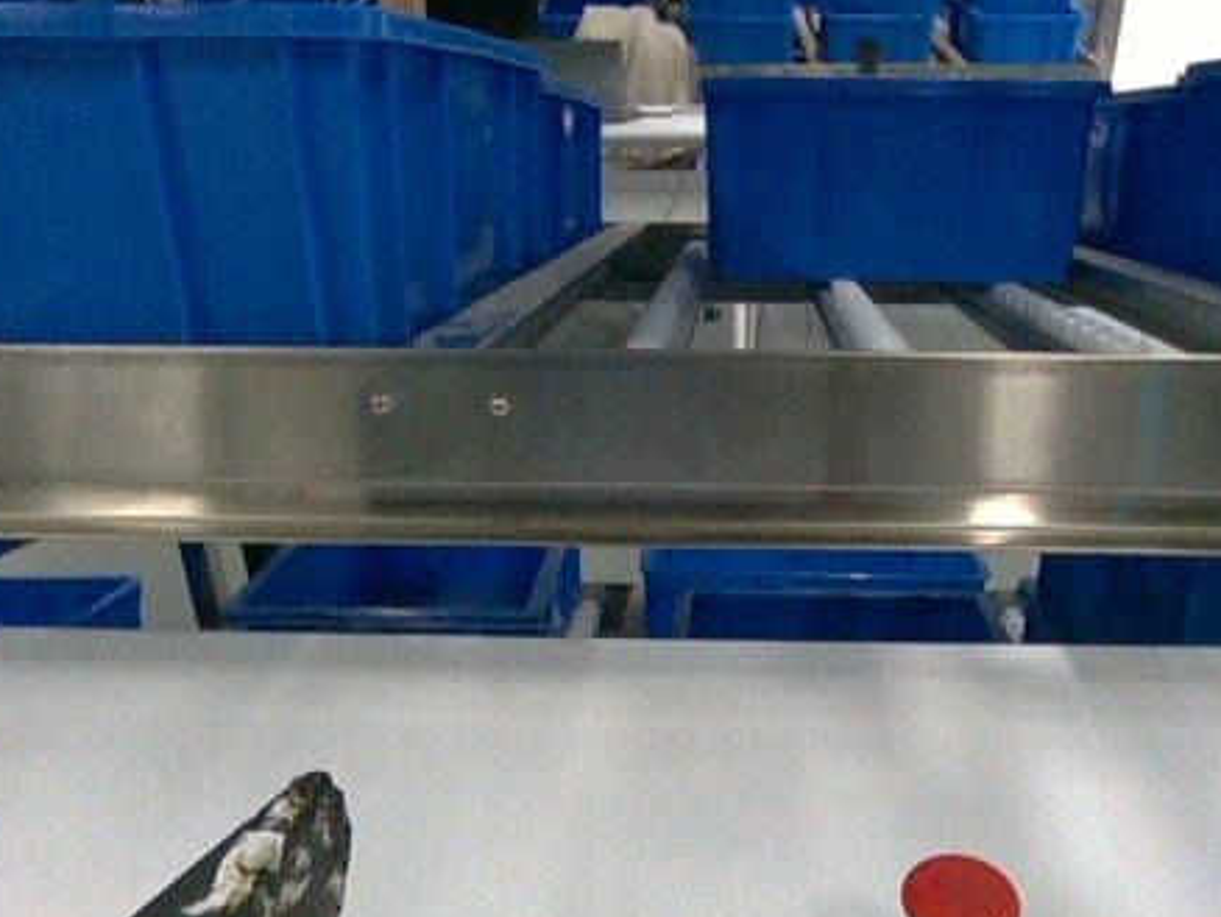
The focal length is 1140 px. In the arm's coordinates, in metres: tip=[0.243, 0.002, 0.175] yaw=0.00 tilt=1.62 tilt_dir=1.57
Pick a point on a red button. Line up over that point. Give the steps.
Red button: at (963, 904)
Going straight down, the gripper lands: below the image
Error right in the image ≈ 0.074 m
Error up in the image ≈ 0.190 m
Image right, in the arm's axes = (cos(yaw), sin(yaw)) = (cos(0.00), sin(0.00)) = (1.000, 0.000)
Image up, in the arm's axes = (-sin(yaw), cos(yaw)) = (0.000, 1.000)
Move = error right × image right + error up × image up = 0.074 × (1.000, 0.000) + 0.190 × (0.000, 1.000) = (0.074, 0.190) m
New position = tip + move = (0.243, 0.002) + (0.074, 0.190) = (0.317, 0.192) m
Distance to move = √(0.074² + 0.190²) = 0.204 m
Already lined up (within 0.02 m)? 0.204 ≥ 0.02, so no
